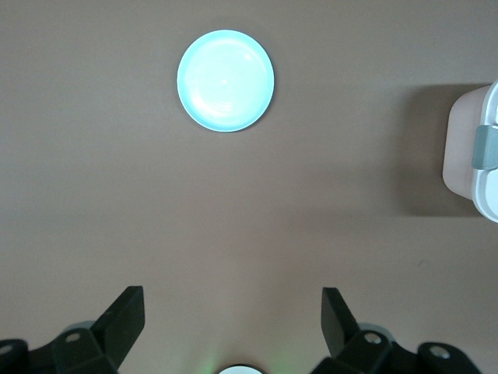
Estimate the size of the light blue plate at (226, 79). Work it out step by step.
Actual span ≈ 18.4 cm
Opposite edges: (225, 30), (225, 131)
Span in pixels = 131 - 30 = 101 px
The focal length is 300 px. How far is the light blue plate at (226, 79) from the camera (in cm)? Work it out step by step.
Distance from the camera = focal length * actual span / span in pixels = 300 * 18.4 / 101 = 54.7 cm
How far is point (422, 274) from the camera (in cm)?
63.9
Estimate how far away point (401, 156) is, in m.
0.60
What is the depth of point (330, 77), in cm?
57.5
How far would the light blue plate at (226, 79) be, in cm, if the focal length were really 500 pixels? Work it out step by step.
Distance from the camera = focal length * actual span / span in pixels = 500 * 18.4 / 101 = 91.1 cm
